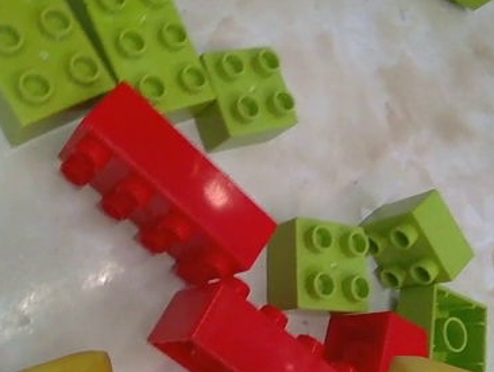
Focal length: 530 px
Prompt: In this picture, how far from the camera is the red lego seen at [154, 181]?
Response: 0.15m.

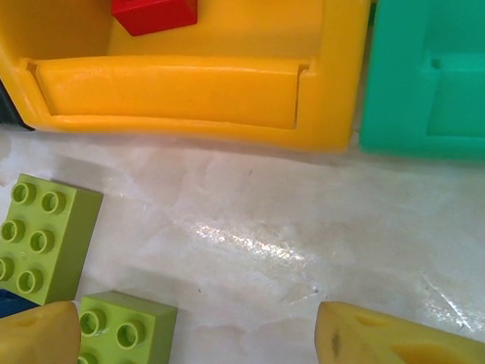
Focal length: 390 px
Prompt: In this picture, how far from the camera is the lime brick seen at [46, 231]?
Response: 0.15m.

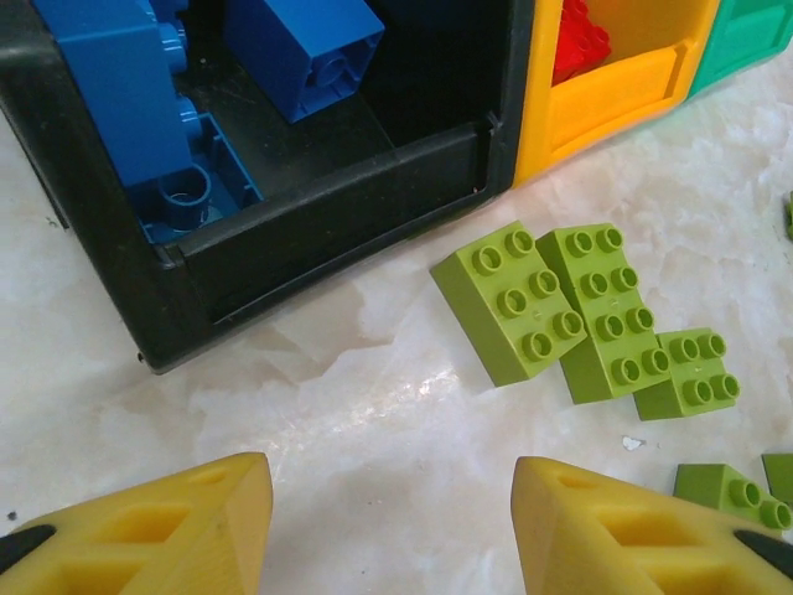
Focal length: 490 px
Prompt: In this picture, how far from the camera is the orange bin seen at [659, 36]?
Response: 0.20m.

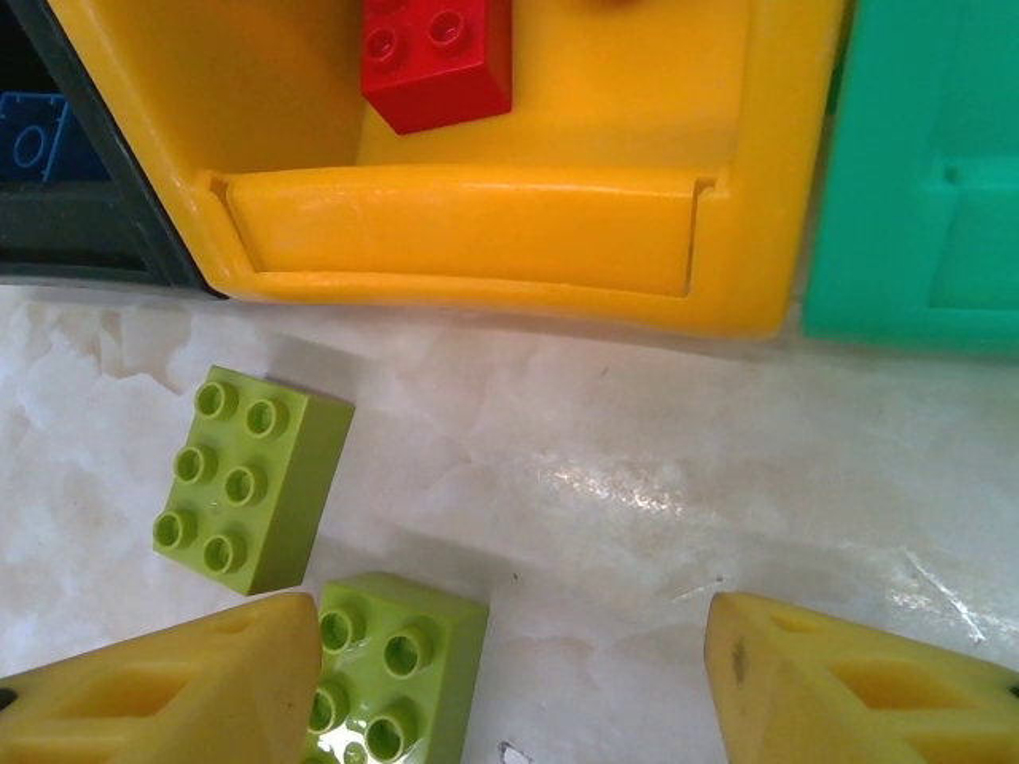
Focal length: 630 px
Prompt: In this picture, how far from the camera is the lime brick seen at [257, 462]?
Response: 0.15m.

